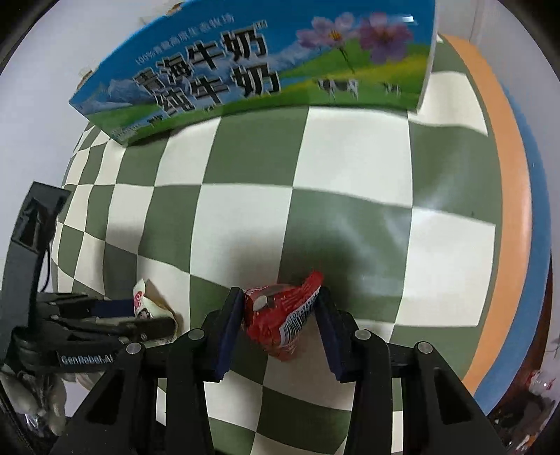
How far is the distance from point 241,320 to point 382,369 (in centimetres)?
7.5

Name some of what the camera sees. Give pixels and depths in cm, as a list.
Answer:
- milk carton box (252,70): 13.3 cm
- red snack packet (280,315): 10.3 cm
- green-and-white checkered table (350,158): 15.7 cm

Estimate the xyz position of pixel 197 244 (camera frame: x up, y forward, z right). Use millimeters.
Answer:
(-7, 182, -72)

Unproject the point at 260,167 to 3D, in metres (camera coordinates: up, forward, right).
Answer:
(0.058, 0.175, -0.015)

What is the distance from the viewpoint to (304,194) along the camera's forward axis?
16.3cm

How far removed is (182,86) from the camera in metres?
0.14

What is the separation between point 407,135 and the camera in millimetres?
146

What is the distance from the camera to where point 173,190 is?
0.20 metres

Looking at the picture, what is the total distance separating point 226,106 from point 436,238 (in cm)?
21.8

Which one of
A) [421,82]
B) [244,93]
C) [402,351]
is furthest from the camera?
[244,93]

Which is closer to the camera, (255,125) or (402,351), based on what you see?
(402,351)

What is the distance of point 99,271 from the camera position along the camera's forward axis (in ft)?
0.75

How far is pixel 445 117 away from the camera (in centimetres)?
13.3

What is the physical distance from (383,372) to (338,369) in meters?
0.02

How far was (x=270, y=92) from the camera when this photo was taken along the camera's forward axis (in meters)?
0.16

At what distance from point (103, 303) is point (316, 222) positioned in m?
0.19

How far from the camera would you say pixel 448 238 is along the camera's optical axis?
0.428 feet

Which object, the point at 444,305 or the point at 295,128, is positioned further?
the point at 295,128
